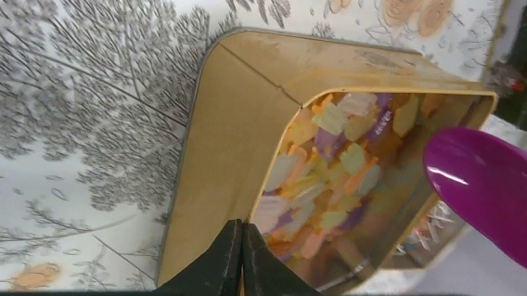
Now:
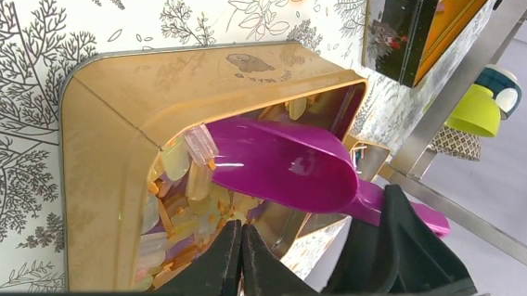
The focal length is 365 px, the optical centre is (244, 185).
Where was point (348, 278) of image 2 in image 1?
out of view
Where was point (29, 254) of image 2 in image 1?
[158, 230]
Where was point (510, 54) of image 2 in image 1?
out of view
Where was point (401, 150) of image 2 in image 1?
hidden
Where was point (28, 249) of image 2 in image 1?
[159, 224]
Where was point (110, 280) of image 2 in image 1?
hidden
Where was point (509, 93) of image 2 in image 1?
out of view
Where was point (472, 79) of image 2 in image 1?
out of view
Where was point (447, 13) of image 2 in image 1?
out of view
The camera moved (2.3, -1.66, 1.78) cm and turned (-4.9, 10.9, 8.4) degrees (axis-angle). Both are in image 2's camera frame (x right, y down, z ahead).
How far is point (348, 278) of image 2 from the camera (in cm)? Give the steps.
In image 1: out of view, so can't triangulate
Depth by eye ≈ 23.5 cm
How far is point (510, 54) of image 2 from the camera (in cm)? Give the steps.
In image 1: out of view, so can't triangulate
Depth by eye ≈ 78.3 cm
